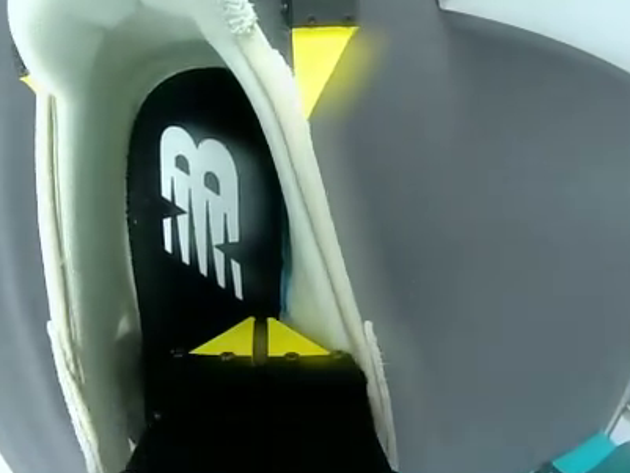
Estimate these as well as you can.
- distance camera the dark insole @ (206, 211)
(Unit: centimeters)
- 11.0 cm
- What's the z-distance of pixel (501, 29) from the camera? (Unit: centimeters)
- 14.4 cm
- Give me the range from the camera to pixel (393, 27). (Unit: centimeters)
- 14.0 cm
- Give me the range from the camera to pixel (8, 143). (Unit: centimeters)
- 12.9 cm
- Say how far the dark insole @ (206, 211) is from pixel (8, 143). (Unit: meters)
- 0.152 m
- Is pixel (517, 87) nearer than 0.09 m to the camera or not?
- no
